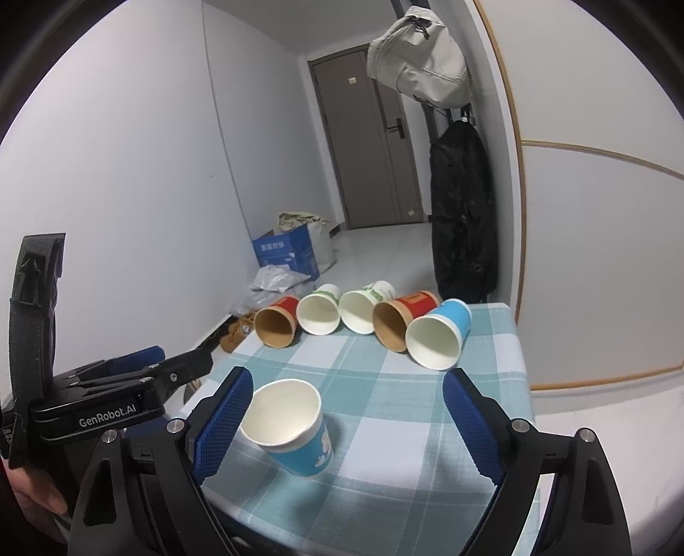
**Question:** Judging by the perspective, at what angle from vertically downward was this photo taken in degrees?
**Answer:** 69

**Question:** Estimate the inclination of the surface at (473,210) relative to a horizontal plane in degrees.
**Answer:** 85

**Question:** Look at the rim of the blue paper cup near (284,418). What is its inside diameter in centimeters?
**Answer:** 6.2

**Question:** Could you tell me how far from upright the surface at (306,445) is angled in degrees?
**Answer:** 6

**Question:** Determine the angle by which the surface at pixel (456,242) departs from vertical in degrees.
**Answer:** 2

